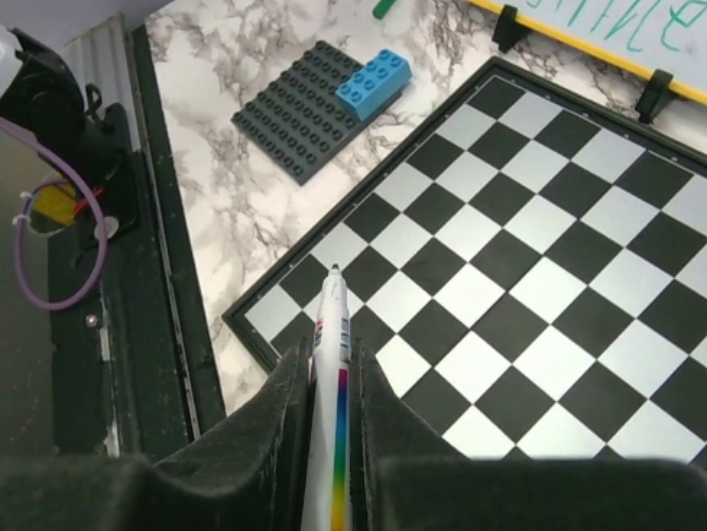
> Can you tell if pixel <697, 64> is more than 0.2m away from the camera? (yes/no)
yes
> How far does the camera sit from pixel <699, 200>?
36.6cm
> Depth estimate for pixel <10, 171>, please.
70.0cm
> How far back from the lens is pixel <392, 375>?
38.1cm
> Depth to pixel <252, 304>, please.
45.0cm
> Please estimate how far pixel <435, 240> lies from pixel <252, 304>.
15.2cm
